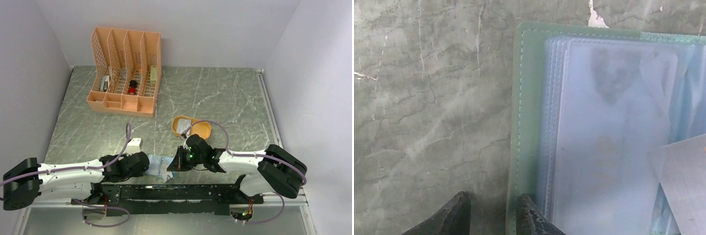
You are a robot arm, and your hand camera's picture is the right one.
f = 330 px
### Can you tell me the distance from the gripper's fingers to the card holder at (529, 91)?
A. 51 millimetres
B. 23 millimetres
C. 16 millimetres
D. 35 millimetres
A

